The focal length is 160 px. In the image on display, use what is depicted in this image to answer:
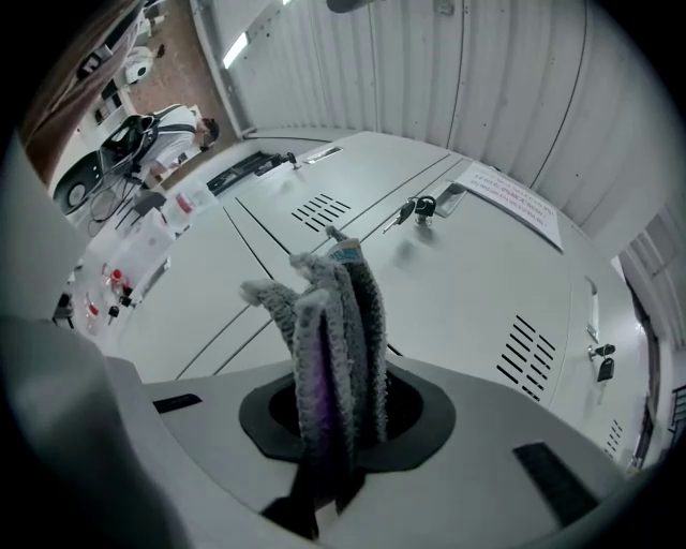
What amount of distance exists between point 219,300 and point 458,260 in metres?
0.268

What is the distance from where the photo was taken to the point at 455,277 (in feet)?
0.464

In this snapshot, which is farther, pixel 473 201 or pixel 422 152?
pixel 422 152

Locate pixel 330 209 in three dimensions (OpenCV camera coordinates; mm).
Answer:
(-24, -87, 211)

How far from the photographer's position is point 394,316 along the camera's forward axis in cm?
13.0

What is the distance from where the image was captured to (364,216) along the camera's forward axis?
0.197 meters

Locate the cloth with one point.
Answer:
(332, 321)

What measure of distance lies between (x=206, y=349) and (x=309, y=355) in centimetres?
15.9

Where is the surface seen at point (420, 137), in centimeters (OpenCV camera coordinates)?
(57.9, -108.3, 100.2)

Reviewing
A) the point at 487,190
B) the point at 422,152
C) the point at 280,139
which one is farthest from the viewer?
the point at 280,139

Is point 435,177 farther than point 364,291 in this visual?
Yes

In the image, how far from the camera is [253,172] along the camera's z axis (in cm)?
223.5

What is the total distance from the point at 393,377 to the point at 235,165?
13.336 feet

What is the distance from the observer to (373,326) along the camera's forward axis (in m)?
0.078

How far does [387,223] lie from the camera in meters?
0.186

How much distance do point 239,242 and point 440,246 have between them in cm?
25.7

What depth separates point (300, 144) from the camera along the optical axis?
1.789 metres

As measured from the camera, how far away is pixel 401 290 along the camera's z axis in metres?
0.142
